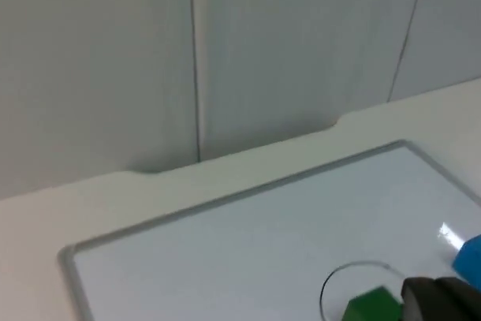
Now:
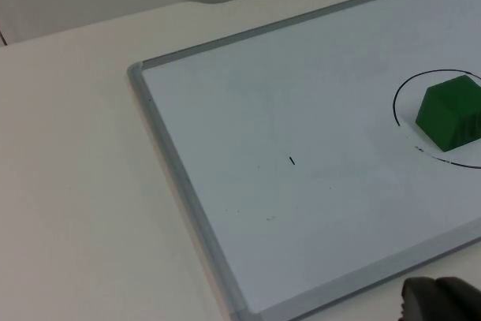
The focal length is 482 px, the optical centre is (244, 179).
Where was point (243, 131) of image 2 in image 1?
out of view
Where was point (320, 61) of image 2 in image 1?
[252, 247]
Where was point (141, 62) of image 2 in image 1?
[73, 246]
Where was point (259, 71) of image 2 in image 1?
[193, 257]
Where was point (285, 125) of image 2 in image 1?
out of view
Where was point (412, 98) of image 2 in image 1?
[337, 295]
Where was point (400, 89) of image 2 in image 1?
[326, 283]
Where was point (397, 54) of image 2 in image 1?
[322, 241]
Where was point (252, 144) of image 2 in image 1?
out of view
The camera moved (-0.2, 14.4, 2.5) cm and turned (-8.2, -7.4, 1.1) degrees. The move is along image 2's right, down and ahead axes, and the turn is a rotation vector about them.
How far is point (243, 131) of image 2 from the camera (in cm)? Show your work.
Same point in image 1: out of view, so can't triangulate
Estimated depth ~ 53.3 cm
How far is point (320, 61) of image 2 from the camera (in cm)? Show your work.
Same point in image 1: (252, 247)
Lens distortion: small
With the camera's turn undone = (252, 247) rotated by (8.2, 7.4, -1.1) degrees = (315, 177)
Shift in y = 177 - 61 = 116 px
Pixels from centre = 177 - 179 = -2 px
Depth = (focal length * move down - pixels from centre * move ahead) / shift = (482 * 14.4 - (-2) * 2.5) / 116 = (6940.8 - (-5)) / 116 = 6945.8 / 116 = 59.9 cm
